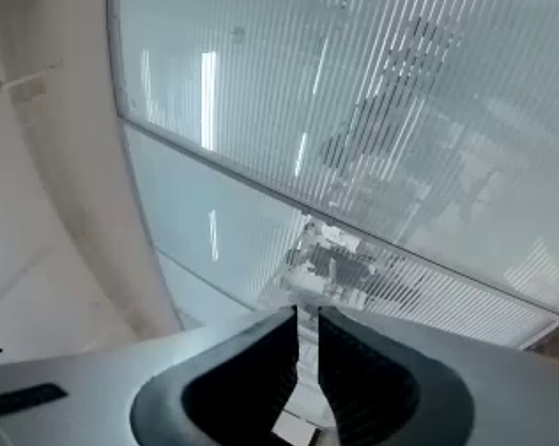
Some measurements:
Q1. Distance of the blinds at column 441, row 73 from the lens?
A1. 49.8 cm.

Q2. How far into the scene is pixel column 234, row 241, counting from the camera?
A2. 138.8 cm.

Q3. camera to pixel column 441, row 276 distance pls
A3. 87.2 cm.

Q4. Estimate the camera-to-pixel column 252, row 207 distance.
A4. 114.6 cm.

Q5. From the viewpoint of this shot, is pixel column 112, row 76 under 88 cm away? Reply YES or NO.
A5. NO.

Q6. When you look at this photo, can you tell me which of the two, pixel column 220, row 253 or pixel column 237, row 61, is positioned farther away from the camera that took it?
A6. Pixel column 220, row 253.

